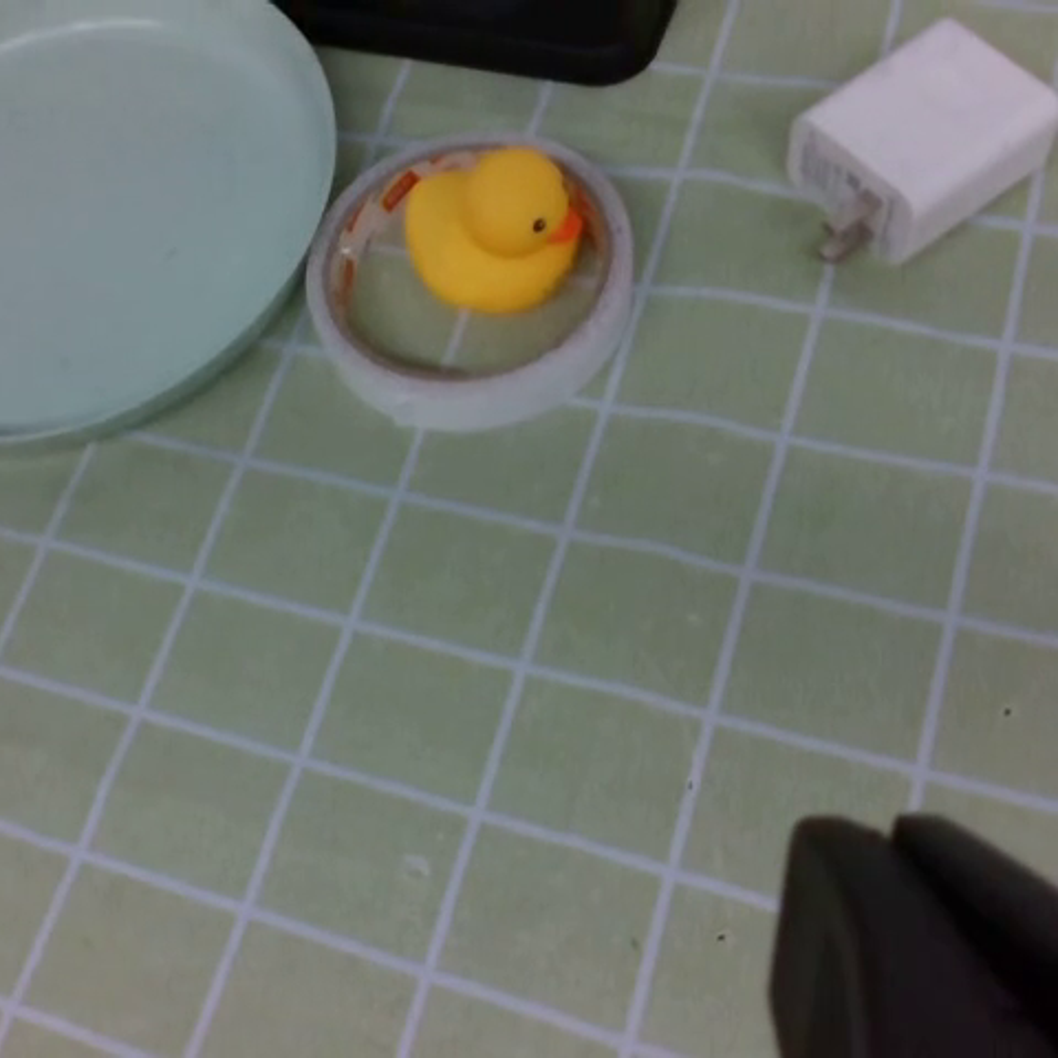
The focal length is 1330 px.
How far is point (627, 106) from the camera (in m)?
0.385
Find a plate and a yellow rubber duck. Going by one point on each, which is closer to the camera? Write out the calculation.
Plate: at (51, 210), depth: about 40.9 cm
Yellow rubber duck: at (492, 225), depth: about 33.5 cm
Comparison: 33.5 < 40.9
Closer to the camera: yellow rubber duck
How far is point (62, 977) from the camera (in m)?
0.309
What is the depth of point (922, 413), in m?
0.328
